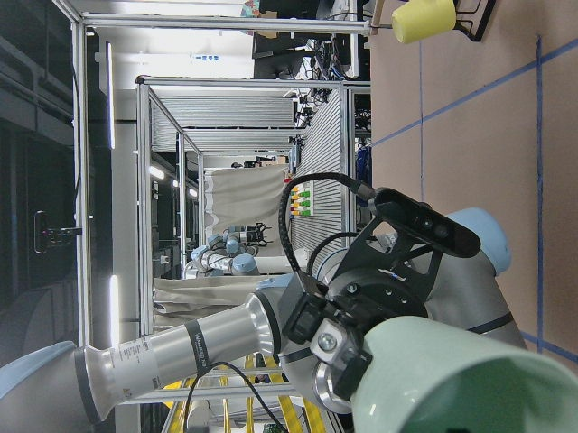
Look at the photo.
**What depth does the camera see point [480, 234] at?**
415mm

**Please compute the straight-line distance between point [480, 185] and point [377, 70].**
683mm

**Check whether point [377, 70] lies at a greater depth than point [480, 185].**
Yes

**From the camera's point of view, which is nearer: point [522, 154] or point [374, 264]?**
Point [374, 264]

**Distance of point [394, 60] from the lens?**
1152mm

